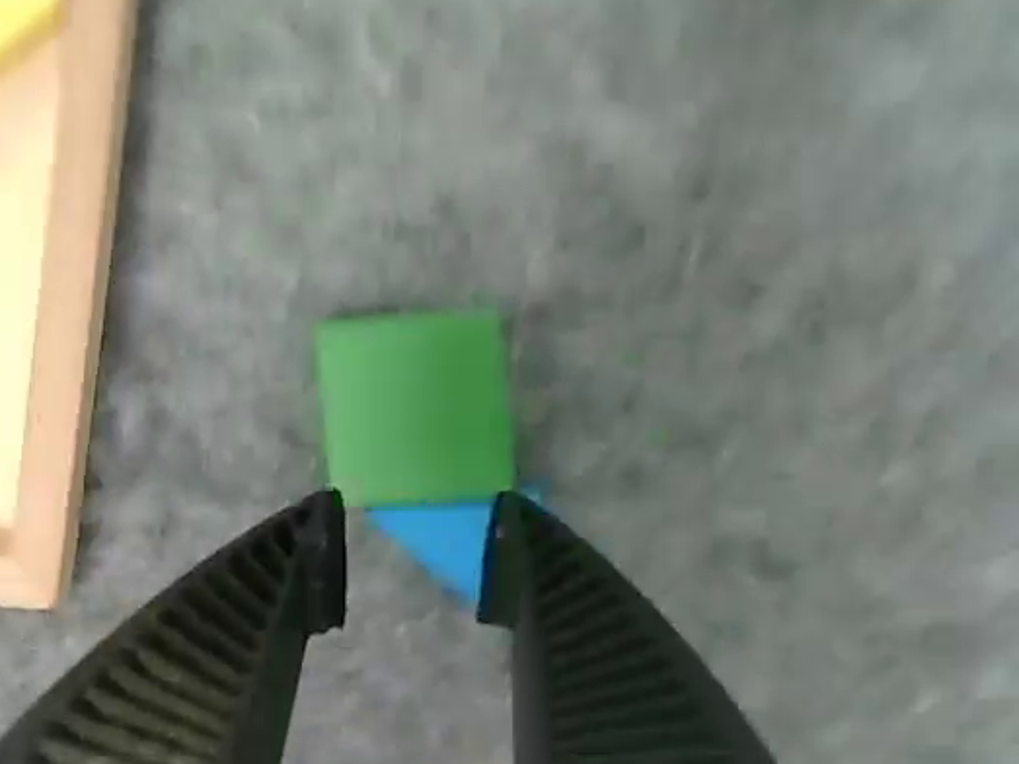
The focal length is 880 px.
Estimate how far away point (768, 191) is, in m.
0.183
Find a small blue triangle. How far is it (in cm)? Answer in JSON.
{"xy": [437, 538], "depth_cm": 17.1}
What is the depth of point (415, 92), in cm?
17.4
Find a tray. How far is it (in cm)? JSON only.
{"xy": [75, 303], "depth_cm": 16.3}
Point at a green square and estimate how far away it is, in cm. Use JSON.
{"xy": [415, 406], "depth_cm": 16.8}
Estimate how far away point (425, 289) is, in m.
0.178
